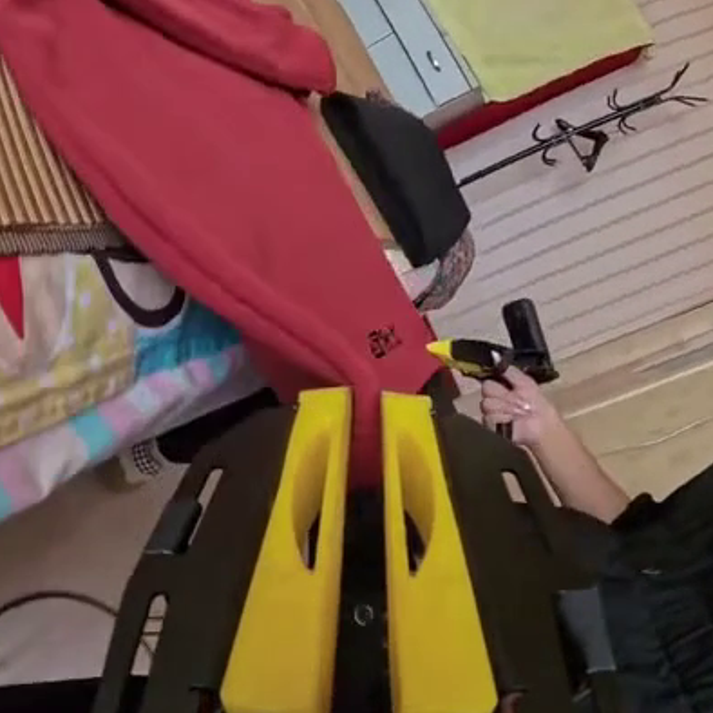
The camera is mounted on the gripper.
Which of these is closer to the viewer: the spot at (672, 228) or the spot at (129, 247)? -> The spot at (129, 247)
In this picture, how far from the camera is the spot at (614, 154)? -> 3.07 meters
What's the depth to the spot at (695, 424)? -> 1.70 meters
What's the camera's distance to the spot at (71, 520)? -> 1.06 meters
what's the real distance the spot at (71, 520) to the spot at (554, 295) -> 3.28 meters
Give me the range from the camera to the spot at (665, 171). -> 2.98 meters
Distance of the spot at (554, 295) from the lens? -> 3.46 meters
